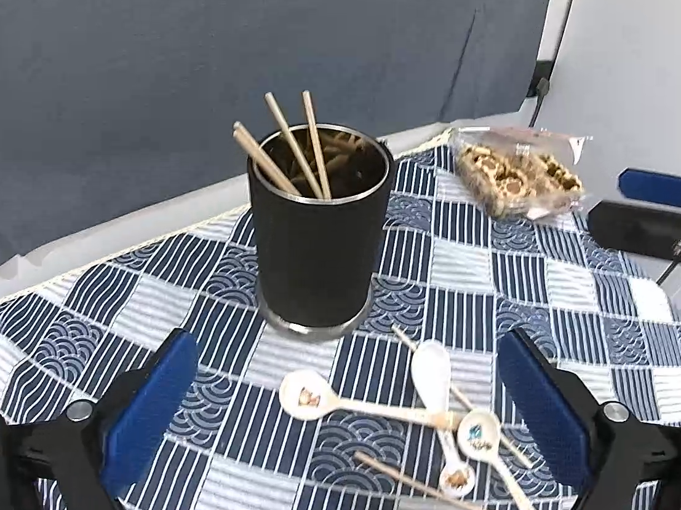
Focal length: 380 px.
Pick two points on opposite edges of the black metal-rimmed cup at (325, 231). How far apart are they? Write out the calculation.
Real size ≈ 9.8 cm
Endpoints: (253, 218), (380, 242)
Size in the image = √((380 - 253)² + (242 - 218)²) = 129 px
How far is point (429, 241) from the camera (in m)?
0.433
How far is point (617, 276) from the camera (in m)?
0.420
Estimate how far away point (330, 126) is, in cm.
29.9
